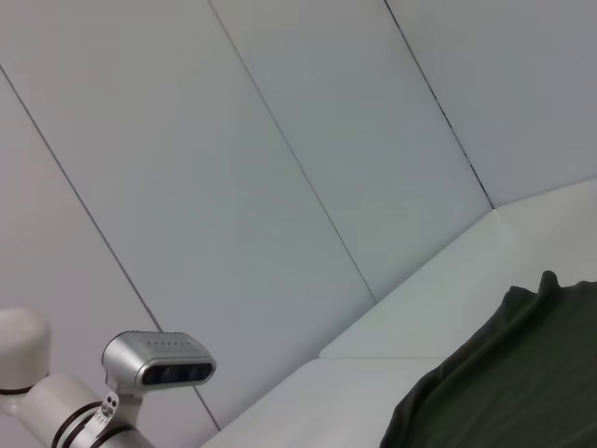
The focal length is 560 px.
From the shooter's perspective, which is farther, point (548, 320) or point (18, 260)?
point (18, 260)

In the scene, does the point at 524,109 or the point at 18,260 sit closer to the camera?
the point at 18,260

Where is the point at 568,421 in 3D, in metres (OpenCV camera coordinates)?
(0.215, 0.158, 0.464)

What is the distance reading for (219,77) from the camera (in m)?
1.032

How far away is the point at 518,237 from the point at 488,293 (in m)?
0.200

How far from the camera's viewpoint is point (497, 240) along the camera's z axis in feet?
3.394

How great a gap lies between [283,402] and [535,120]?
69.8 cm

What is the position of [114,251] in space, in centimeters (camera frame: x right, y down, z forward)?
(-30.1, 4.0, 90.2)

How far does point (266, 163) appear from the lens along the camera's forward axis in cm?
105.1

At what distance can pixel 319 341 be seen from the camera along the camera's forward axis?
1035 millimetres

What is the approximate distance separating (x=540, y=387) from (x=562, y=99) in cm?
66.5

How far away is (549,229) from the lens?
0.934 m

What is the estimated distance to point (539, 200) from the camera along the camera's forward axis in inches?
43.86

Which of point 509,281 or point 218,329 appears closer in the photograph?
point 509,281

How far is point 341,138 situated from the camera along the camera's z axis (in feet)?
3.708

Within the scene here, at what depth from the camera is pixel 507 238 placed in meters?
1.011

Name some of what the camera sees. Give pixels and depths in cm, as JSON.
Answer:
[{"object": "bench", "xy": [392, 346], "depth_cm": 83.8}, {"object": "shirt", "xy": [504, 383], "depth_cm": 56.9}]

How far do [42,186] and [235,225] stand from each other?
0.313m
